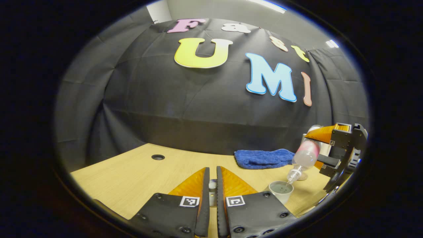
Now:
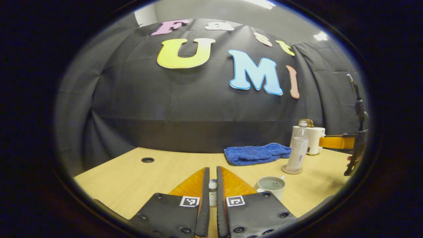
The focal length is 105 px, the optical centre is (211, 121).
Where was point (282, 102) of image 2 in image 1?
[295, 109]
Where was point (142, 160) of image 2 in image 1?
[152, 156]
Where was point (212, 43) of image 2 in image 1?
[229, 45]
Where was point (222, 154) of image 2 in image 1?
[232, 157]
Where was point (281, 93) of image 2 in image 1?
[294, 100]
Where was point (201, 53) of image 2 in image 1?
[218, 54]
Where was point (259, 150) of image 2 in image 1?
[269, 155]
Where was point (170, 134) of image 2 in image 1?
[182, 133]
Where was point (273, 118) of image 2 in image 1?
[284, 124]
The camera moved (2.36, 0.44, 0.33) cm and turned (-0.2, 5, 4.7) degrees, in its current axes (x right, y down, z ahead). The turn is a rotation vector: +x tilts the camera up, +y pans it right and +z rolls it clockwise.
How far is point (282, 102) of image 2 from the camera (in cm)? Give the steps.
In image 1: (295, 109)
Lens distortion: too large to triangulate
Depth by eye ≈ 56.4 cm
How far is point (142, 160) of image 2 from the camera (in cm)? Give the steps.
In image 1: (152, 156)
Lens distortion: too large to triangulate
Depth by eye ≈ 33.6 cm
